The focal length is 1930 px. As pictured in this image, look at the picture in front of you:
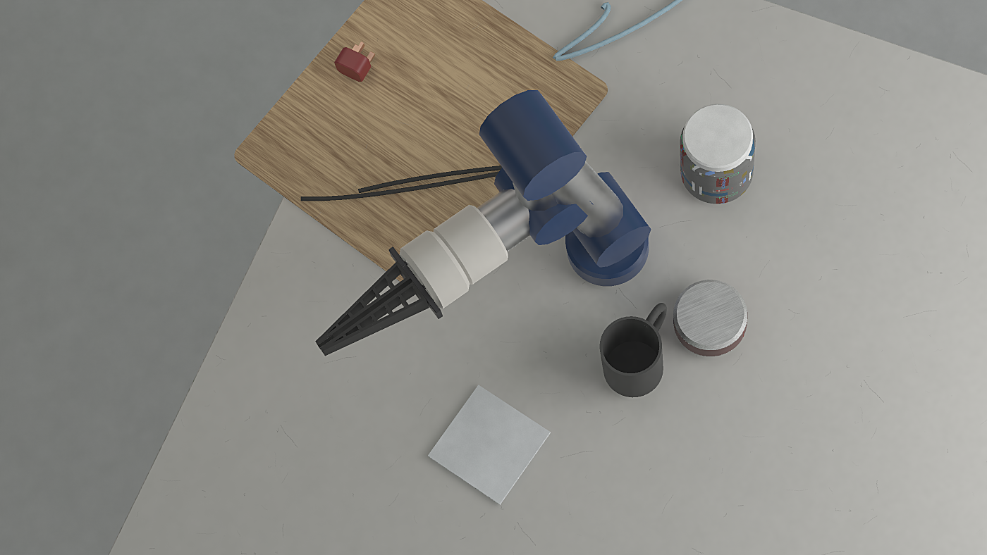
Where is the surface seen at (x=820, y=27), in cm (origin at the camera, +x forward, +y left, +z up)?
(235.8, -39.8, 30.6)

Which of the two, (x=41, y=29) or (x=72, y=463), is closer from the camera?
(x=72, y=463)

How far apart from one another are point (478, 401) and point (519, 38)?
0.467 meters

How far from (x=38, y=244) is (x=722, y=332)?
1.588 meters

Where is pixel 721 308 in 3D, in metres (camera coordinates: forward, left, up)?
(2.219, -0.262, -0.036)

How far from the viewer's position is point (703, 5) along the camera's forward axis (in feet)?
7.818

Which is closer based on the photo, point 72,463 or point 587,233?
point 587,233

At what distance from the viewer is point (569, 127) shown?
2346 millimetres

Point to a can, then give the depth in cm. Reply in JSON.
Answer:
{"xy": [710, 317], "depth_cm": 221.7}

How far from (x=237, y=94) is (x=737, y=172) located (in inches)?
57.02

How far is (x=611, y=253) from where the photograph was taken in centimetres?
218.3

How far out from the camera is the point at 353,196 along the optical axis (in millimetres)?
2339

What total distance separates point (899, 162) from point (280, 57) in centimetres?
147.2

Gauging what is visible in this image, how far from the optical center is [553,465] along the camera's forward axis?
7.268 feet

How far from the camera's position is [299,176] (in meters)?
2.360

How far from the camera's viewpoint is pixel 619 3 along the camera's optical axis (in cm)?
239.5

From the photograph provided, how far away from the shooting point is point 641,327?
7.190ft

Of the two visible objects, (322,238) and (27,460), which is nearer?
(322,238)
